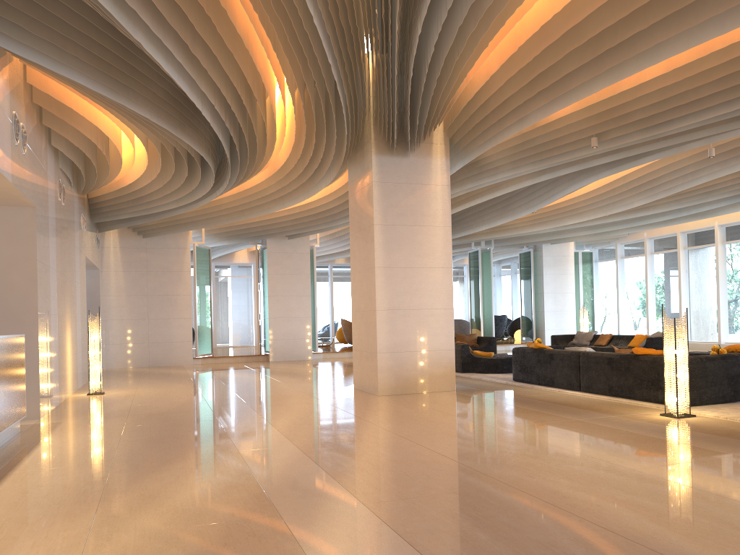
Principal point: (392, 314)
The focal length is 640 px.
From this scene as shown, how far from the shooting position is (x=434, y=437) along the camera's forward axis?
19.5 feet

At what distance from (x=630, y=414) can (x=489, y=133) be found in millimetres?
4237

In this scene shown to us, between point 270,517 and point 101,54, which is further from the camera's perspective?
point 101,54

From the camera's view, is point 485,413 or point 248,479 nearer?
point 248,479

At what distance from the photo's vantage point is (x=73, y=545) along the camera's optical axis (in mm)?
3250

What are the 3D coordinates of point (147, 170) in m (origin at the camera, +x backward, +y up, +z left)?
(-12.26, 2.75, 4.68)

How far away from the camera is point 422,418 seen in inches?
281

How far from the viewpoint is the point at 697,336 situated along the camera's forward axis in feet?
61.7

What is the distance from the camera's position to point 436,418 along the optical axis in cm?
711

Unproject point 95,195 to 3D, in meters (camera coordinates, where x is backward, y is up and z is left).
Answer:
(-13.76, 2.56, 6.38)

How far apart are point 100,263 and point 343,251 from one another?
29.7 feet

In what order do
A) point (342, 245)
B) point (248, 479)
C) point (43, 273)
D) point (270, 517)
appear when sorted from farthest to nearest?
1. point (342, 245)
2. point (43, 273)
3. point (248, 479)
4. point (270, 517)

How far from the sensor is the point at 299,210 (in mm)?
15788

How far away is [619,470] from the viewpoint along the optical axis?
4499 millimetres

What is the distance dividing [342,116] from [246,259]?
16613mm

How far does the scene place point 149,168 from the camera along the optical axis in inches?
479

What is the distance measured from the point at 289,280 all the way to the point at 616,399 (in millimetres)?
12075

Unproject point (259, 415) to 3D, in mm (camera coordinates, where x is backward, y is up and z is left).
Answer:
(-7698, -1209, 1590)

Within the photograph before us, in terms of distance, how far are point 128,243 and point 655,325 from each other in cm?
1595

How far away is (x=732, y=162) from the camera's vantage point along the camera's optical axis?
10.9m

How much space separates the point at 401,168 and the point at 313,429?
4557 millimetres

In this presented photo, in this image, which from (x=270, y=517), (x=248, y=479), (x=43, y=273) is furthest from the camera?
(x=43, y=273)
